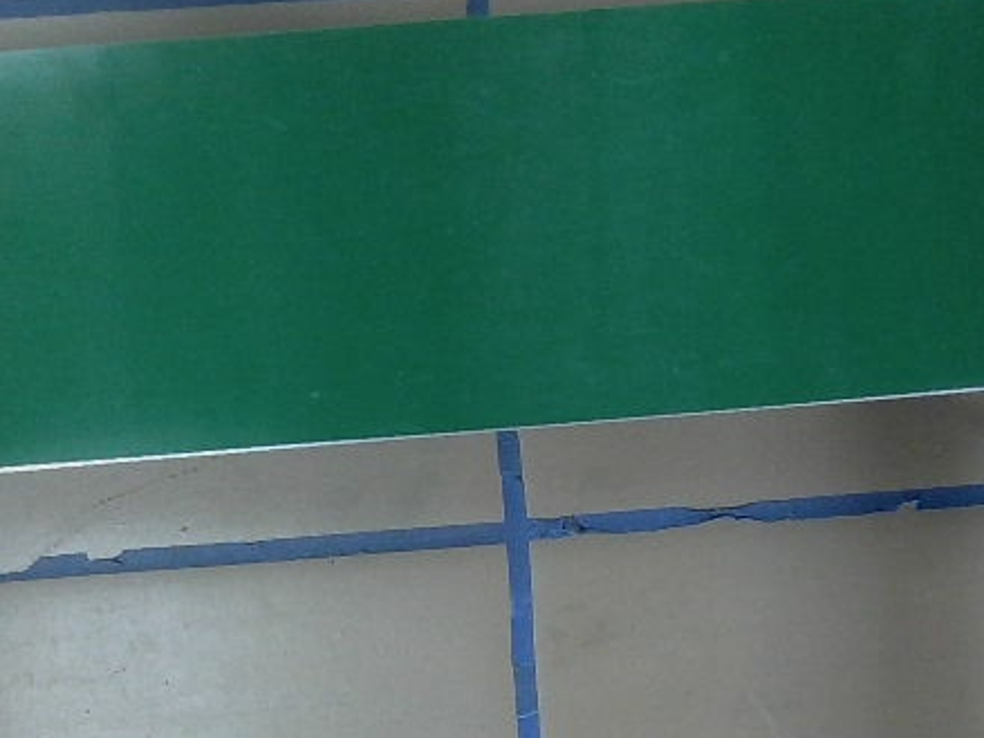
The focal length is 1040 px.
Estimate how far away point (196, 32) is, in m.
0.441
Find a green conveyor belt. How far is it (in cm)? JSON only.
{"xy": [669, 209], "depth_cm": 38.7}
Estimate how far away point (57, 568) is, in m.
0.461
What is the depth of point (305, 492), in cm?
46.2
